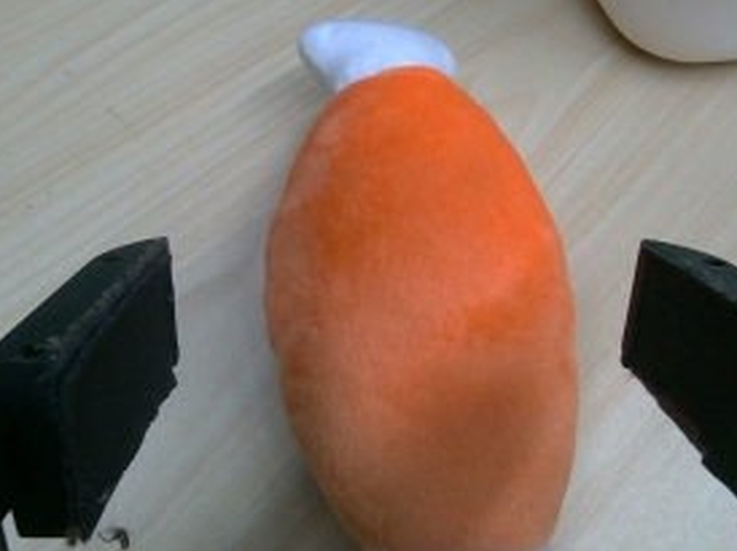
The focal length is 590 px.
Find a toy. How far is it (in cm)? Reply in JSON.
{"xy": [426, 302], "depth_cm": 12.3}
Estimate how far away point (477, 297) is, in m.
0.124
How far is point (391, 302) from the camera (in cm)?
12.4
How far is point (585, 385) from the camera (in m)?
0.168
